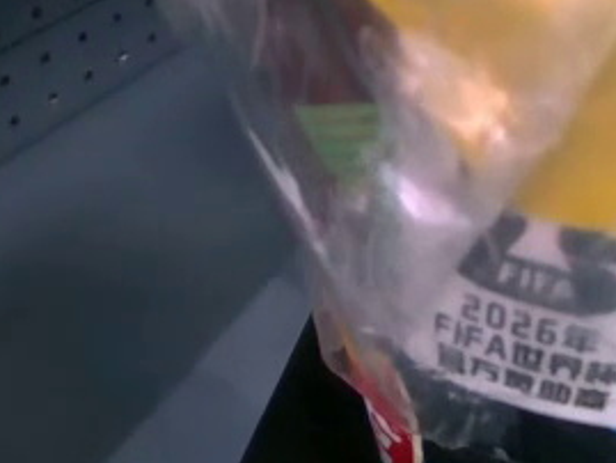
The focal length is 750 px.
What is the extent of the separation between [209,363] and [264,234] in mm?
82

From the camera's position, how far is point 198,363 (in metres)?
0.34

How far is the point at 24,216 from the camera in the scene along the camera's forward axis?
389 millimetres

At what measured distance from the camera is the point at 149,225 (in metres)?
0.39

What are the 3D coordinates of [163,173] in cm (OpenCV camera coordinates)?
(-7.2, -3.1, 42.0)

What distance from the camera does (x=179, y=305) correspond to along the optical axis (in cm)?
35.7

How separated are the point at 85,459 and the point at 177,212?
0.14 metres

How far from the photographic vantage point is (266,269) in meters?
0.38

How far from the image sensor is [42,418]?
0.31 meters

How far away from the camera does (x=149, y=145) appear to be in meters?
0.43

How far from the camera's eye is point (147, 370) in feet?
1.09

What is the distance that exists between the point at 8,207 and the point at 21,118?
47 millimetres

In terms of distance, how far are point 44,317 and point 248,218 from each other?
0.11 m

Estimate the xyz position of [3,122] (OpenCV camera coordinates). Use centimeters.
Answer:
(-14.3, -5.3, 40.0)

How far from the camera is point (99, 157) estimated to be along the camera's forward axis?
424 millimetres

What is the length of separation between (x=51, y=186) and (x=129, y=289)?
8.0 centimetres

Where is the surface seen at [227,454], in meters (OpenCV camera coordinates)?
(-0.029, 0.086, 0.305)

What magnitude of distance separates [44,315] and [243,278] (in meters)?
0.09
